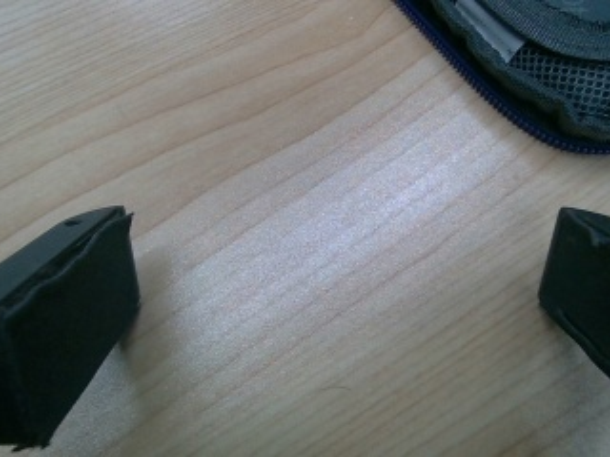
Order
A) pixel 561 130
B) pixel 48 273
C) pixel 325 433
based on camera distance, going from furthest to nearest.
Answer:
pixel 561 130, pixel 325 433, pixel 48 273

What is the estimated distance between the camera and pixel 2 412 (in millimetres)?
58

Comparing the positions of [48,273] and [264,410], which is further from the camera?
[264,410]

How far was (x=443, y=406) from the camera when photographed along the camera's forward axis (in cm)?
8.9

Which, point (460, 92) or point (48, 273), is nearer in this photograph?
point (48, 273)

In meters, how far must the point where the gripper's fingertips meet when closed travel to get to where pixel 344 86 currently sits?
0.045

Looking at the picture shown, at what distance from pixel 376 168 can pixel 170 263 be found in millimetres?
58

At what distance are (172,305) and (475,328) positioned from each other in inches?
2.79

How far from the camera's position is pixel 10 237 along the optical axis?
0.345ft

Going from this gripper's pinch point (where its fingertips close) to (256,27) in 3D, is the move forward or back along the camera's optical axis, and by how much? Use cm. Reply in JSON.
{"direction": "forward", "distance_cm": 1.9}

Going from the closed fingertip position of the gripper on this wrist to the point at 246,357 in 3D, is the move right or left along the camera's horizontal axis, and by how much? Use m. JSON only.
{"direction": "left", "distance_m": 0.025}

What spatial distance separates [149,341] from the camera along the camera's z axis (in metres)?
0.095

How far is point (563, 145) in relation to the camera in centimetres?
10.9

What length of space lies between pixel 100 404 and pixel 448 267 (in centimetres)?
8.5

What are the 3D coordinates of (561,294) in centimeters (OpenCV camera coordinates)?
(5.0, 1.3, 7.9)

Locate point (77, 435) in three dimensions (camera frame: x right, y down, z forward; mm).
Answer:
(-48, 44, 88)

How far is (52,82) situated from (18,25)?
28 millimetres

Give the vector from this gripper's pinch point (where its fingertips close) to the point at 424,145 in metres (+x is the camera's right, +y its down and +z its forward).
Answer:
(0.021, -0.025, 0.002)

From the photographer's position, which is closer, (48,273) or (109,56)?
(48,273)

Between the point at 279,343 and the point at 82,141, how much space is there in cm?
7.8

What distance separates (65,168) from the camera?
112mm

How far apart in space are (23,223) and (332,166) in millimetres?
81

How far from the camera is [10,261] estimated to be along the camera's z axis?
64 mm

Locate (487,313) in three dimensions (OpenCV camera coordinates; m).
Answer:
(0.043, 0.020, 0.096)

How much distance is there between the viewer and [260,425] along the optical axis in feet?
0.289

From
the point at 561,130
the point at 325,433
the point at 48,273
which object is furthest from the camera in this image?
the point at 561,130

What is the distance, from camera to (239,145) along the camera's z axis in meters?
0.114
